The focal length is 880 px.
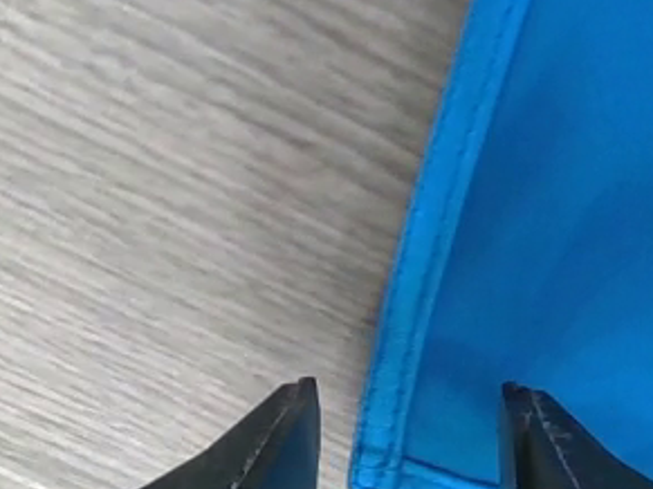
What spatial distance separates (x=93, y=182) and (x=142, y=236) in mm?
12

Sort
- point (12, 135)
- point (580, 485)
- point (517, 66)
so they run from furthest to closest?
point (12, 135)
point (517, 66)
point (580, 485)

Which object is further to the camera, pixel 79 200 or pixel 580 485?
pixel 79 200

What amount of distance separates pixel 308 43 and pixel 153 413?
0.078 m

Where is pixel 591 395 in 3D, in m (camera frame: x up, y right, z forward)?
(-0.027, 0.048, 0.153)

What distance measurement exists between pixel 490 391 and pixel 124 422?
0.072 m

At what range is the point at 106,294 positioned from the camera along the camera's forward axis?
16.4 centimetres

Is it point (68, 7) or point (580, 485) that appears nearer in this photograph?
point (580, 485)

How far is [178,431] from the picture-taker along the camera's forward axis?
0.174m

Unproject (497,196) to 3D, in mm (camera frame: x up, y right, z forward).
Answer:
(8, 28, 141)

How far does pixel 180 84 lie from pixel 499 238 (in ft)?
0.188

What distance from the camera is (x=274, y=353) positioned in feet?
0.537

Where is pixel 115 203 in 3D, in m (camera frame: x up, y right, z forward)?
(0.007, -0.036, 0.157)

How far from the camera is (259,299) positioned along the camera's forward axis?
0.160 meters

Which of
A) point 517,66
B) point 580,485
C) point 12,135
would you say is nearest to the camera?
point 580,485

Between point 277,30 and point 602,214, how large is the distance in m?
0.060

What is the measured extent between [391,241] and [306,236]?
15 millimetres

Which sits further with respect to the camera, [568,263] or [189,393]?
[189,393]

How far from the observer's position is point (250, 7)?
141mm

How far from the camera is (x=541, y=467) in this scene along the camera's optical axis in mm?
112

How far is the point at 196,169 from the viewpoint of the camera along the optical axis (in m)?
0.152

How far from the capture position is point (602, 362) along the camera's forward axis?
15.0 centimetres

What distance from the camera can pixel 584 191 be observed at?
0.457 feet
